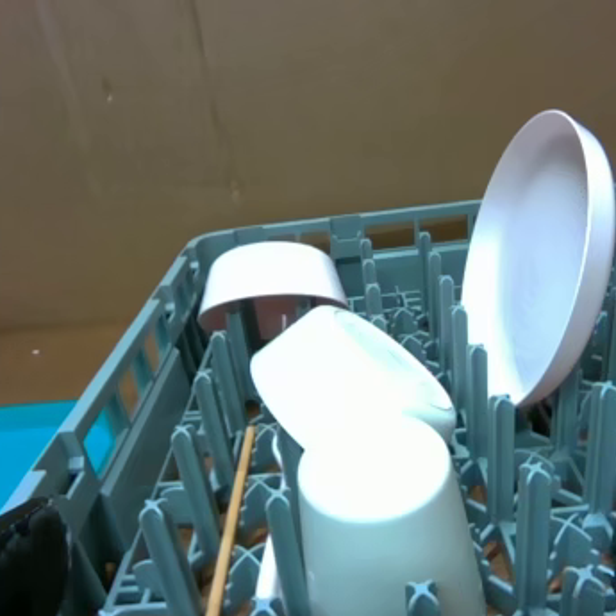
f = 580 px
**Question:** sideways and vertical correction to aim the gripper at the cup at <386, 538>? I need it in centimetres.
**Answer:** right 1.5; down 7.6

**Question:** what sideways move puts the gripper in line with the chopstick? I need it in centimetres.
**Answer:** left 6.3

**Question:** Along the approach vector, what's the offset from the TCP to the chopstick? I need it in centimetres. Number only.
**Answer:** 25.9

**Question:** In this image, is the white bowl at <270, 274> less than 20 cm from the tips of the fingers? Return a boolean.
**Answer:** false

